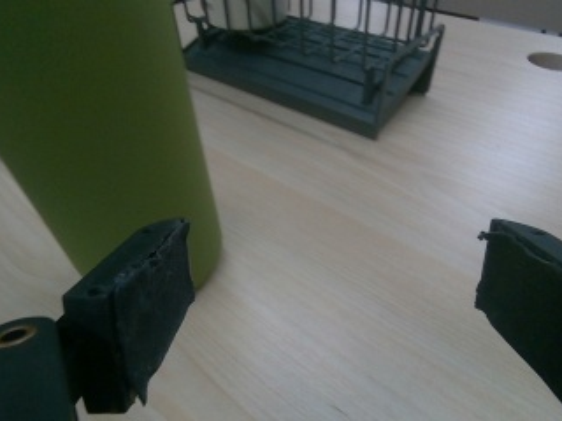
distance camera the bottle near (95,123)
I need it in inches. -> 4.6 in
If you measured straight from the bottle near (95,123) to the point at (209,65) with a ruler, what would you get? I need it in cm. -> 27.2 cm
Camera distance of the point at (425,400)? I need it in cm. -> 15.2 cm
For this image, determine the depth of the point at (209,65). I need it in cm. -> 36.5 cm
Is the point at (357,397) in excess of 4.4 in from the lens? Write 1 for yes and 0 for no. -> 1
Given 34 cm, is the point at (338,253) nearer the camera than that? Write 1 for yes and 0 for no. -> 1
